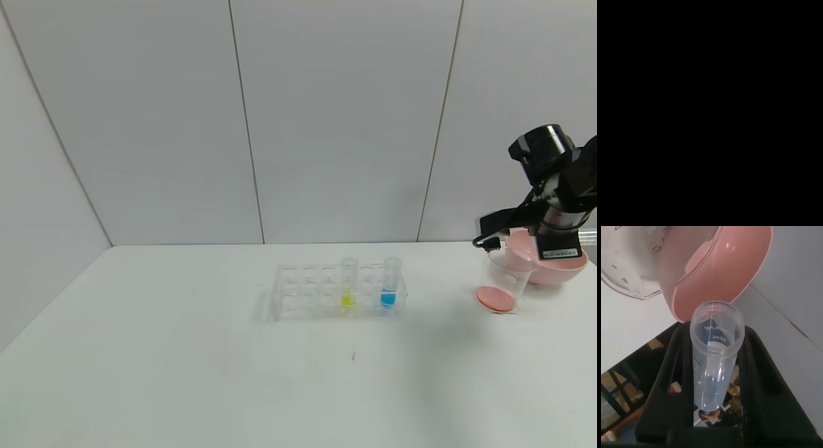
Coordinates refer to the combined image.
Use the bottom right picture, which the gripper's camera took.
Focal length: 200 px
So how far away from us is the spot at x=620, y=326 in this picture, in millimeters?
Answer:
293 millimeters.
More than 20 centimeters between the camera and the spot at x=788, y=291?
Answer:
Yes.
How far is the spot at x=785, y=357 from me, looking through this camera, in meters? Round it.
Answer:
0.50 meters.
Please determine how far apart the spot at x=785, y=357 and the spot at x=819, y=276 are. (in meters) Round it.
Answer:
0.24 meters.
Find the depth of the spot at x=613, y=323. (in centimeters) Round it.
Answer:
28 centimeters.
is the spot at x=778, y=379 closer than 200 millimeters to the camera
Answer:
Yes.
